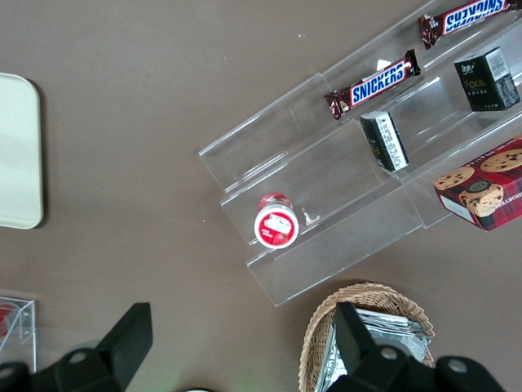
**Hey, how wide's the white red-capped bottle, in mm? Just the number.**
51

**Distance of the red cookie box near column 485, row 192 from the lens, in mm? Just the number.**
315

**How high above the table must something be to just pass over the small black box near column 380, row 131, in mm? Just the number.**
145

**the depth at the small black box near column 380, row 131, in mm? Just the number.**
384

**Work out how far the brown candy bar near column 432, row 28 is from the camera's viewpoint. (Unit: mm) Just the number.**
440

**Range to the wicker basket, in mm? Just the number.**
566

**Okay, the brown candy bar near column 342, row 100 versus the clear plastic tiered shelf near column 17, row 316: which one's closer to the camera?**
brown candy bar

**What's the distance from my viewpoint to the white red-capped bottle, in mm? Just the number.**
386

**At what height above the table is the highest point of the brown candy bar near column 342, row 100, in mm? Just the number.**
53

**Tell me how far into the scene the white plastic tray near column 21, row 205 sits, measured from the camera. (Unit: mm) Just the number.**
565

